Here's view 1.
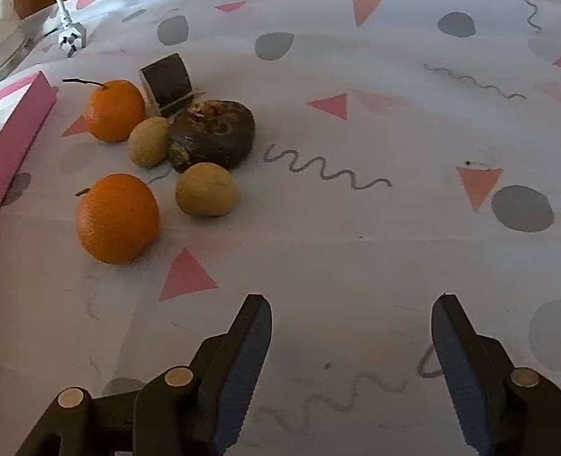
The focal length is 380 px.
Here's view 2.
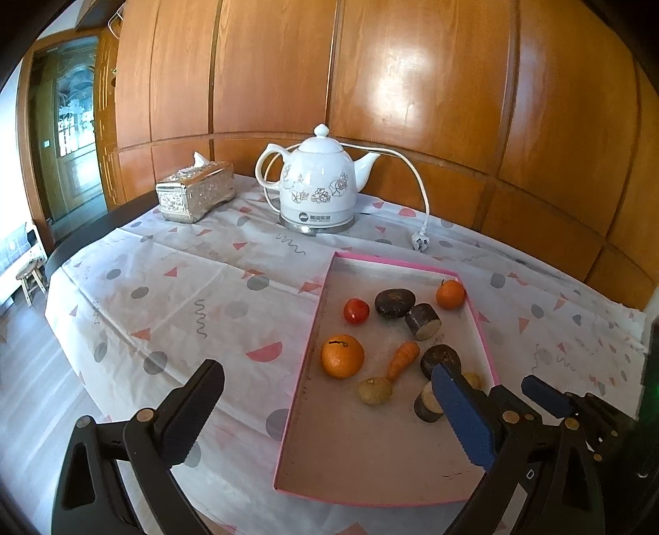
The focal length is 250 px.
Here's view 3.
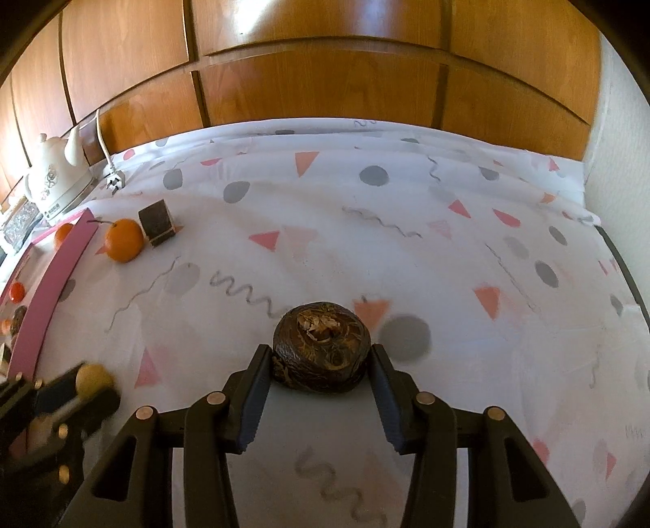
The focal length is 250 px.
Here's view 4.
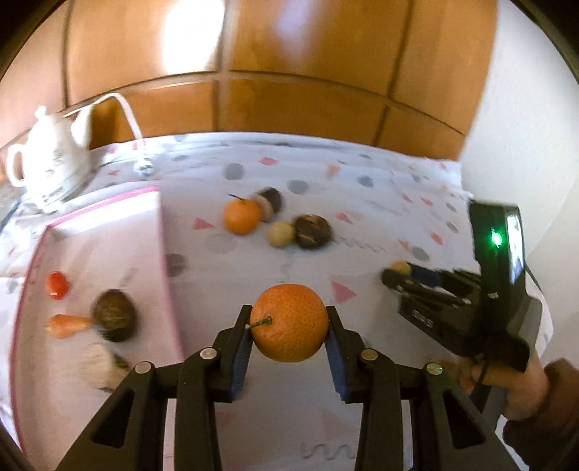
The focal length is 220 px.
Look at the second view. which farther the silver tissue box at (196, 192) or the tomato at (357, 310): silver tissue box
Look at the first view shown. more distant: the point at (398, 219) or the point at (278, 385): point at (398, 219)
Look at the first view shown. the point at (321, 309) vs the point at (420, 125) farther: point at (420, 125)
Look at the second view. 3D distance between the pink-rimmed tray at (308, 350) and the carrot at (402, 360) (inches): 4
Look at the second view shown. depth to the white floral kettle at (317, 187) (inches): 16
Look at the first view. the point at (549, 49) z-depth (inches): 8
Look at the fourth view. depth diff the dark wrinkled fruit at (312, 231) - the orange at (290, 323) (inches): 6
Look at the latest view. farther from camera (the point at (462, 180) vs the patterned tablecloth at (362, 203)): point at (462, 180)
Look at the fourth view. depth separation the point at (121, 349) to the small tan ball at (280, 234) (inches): 4
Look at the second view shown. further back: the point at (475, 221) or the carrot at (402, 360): point at (475, 221)
